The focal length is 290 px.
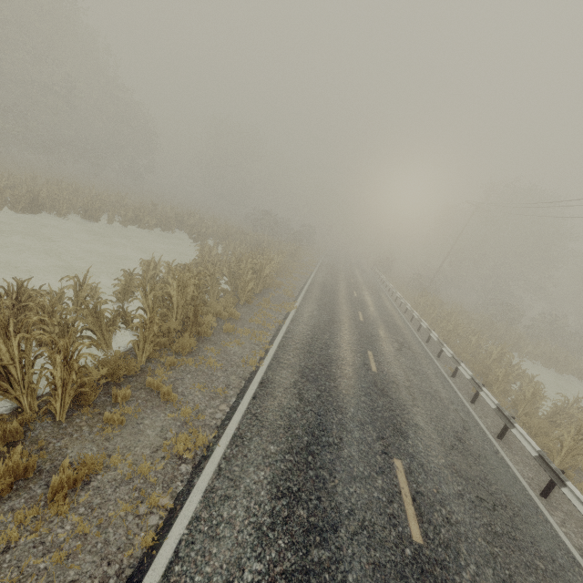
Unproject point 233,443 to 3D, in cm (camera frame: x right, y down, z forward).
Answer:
(-111, 292, 561)

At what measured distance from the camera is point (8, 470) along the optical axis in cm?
393

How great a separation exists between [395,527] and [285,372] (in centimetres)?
446

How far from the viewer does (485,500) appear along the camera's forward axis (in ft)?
20.4

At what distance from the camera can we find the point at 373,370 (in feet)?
34.3

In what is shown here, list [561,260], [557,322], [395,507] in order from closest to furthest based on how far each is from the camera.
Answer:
1. [395,507]
2. [557,322]
3. [561,260]

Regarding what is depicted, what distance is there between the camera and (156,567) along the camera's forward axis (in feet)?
11.6

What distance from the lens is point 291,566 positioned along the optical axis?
3910mm

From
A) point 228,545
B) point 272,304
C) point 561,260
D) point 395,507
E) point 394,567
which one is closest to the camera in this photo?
point 228,545

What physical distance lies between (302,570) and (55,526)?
3253 mm

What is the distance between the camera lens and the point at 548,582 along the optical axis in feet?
16.1

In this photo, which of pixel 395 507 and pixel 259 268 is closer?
pixel 395 507

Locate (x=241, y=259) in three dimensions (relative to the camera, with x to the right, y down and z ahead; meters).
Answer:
(-2.63, -1.71, 15.45)

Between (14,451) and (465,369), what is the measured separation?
1352 cm

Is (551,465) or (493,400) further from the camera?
(493,400)

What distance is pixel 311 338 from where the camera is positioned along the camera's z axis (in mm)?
11578

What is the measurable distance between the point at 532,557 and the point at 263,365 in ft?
22.0

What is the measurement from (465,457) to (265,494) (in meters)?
5.59

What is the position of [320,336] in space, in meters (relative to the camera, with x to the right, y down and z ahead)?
(1.18, 1.86, 12.00)
